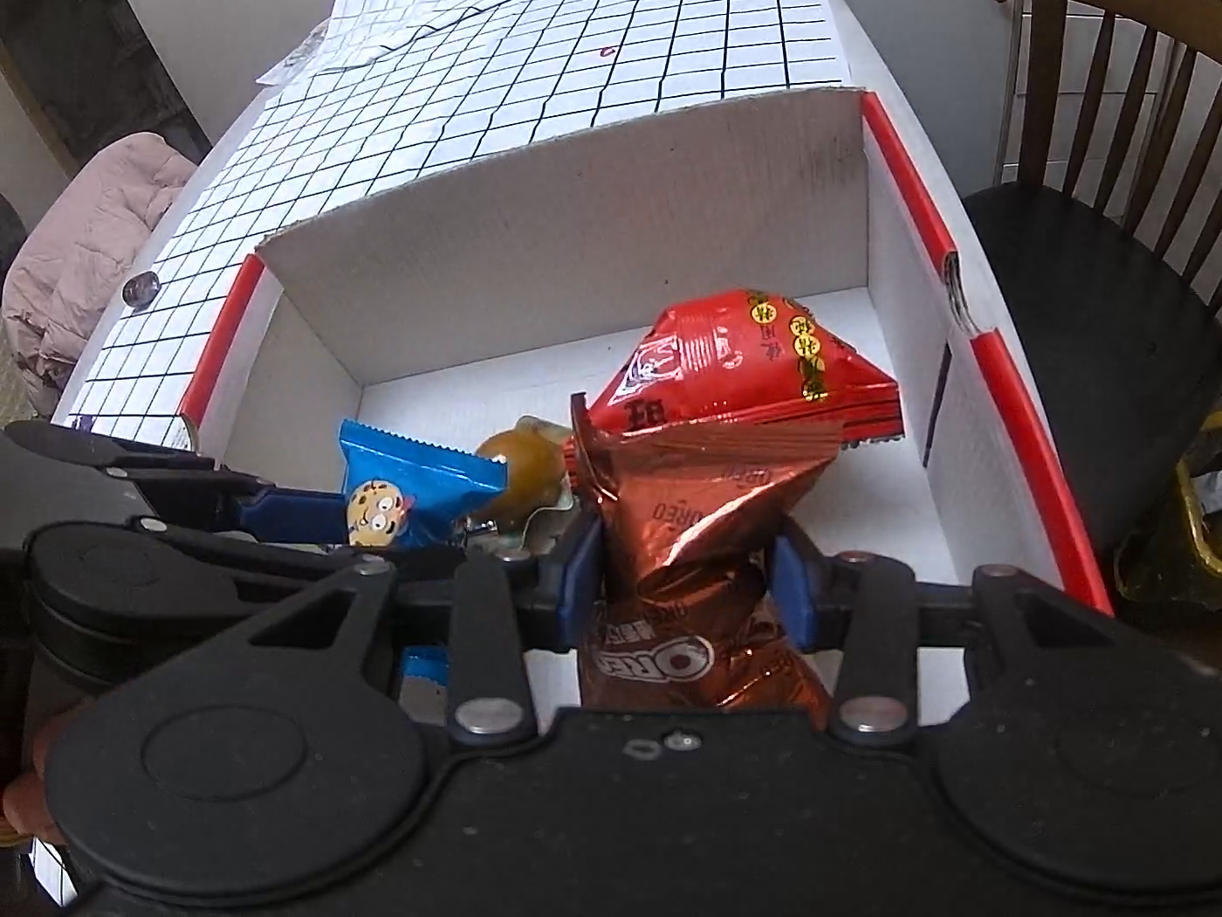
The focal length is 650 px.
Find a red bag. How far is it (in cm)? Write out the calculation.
Location: (739, 355)
Edges: (630, 359), (882, 371)
Apparent span = sqrt((882 - 630)^2 + (371 - 359)^2) = 252 px
True span: about 8.0 cm
Depth = focal length * true span / apparent span = 650 * 8.0 / 252 = 20.6 cm
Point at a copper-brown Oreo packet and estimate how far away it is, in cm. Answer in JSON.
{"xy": [690, 500], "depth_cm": 13.1}
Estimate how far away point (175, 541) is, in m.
0.110
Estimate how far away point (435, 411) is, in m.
0.309
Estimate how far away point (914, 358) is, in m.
0.231
